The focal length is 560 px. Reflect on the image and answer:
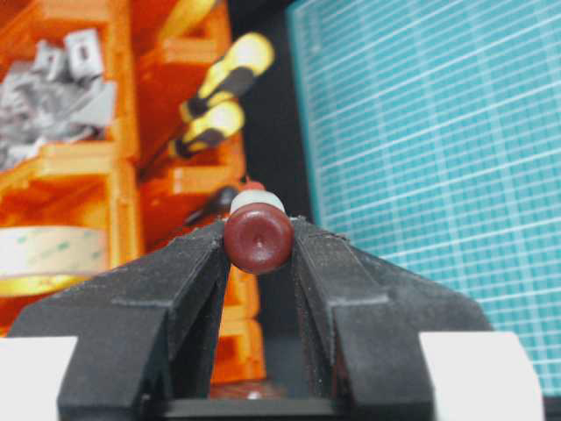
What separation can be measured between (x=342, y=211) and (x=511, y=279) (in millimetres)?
170

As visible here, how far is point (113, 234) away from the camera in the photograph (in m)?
0.34

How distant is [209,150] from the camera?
45.9cm

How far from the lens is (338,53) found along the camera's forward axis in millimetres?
560

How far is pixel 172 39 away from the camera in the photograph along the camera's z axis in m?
0.43

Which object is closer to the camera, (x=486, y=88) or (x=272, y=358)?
(x=486, y=88)

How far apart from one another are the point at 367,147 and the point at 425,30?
11.6 cm

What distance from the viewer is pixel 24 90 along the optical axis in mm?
363

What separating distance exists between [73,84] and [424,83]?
0.29m

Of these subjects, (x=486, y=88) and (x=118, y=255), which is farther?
(x=486, y=88)

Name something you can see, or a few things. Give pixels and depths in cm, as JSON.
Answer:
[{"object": "dark red butt", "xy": [258, 239], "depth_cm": 13.9}]

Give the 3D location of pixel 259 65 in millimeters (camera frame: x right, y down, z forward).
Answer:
(-7, -95, 373)

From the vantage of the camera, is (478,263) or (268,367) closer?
(478,263)

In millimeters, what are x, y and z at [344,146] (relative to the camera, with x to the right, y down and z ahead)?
(73, -59, 545)

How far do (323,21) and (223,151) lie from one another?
223mm

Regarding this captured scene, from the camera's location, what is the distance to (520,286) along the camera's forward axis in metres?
0.42

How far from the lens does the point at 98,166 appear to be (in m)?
0.35

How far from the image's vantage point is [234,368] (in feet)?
1.33
